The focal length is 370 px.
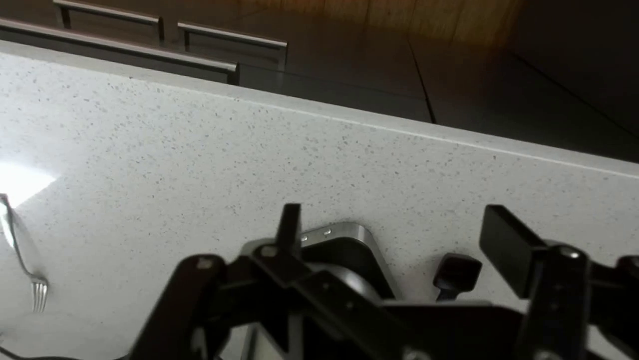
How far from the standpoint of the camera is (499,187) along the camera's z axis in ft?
1.203

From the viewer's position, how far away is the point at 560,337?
7.5 centimetres

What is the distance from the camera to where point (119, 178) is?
1.448ft

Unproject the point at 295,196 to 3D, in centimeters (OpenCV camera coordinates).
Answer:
(-2.9, 1.7, 41.2)

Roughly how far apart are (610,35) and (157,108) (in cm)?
69.8

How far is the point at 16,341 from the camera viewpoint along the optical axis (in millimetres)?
668

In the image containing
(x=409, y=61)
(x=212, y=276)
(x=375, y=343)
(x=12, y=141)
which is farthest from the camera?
(x=409, y=61)

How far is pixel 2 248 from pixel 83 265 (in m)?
0.128

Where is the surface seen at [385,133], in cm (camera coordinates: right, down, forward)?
(6.2, -4.7, 35.8)

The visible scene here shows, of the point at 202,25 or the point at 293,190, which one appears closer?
the point at 293,190

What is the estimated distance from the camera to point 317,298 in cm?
8.9

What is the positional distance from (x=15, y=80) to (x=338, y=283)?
1.547 ft

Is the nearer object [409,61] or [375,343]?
[375,343]

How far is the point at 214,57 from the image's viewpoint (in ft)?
1.421

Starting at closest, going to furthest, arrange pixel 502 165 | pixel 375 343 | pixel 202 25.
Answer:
pixel 375 343
pixel 502 165
pixel 202 25

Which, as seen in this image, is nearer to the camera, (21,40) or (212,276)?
(212,276)

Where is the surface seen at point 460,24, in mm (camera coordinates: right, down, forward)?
(393, -447, 1043)

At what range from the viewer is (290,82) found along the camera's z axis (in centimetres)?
46.5

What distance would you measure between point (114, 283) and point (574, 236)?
59.8cm

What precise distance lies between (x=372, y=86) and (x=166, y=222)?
0.325 metres

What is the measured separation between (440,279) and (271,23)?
68.4 centimetres

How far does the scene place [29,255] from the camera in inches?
21.30

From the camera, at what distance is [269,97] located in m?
0.381
